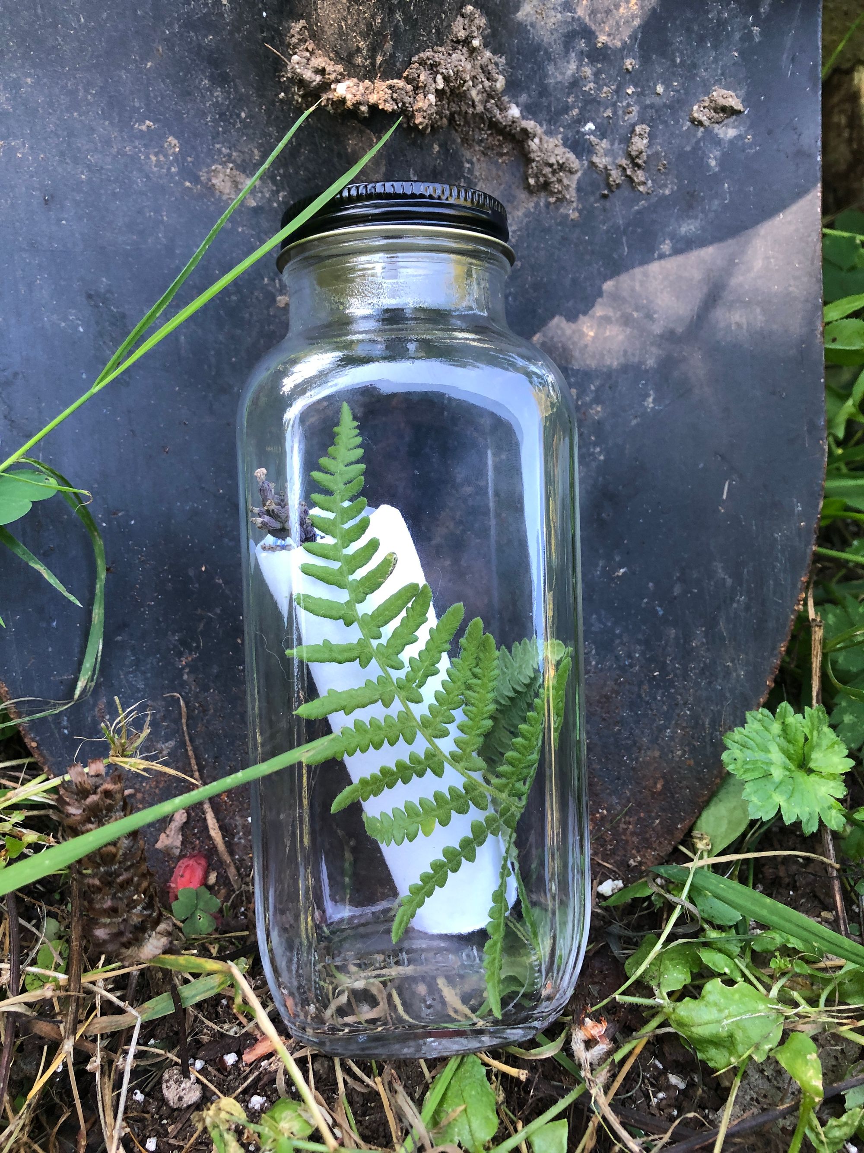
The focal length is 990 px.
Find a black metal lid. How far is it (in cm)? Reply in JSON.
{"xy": [403, 210], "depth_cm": 21.3}
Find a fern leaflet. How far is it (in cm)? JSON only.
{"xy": [445, 717], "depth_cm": 21.5}
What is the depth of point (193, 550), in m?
0.258
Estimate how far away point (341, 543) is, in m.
0.208
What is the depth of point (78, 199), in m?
0.246
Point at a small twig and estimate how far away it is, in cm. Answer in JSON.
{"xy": [818, 699], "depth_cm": 26.6}
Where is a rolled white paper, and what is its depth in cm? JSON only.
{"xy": [370, 761], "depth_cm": 23.1}
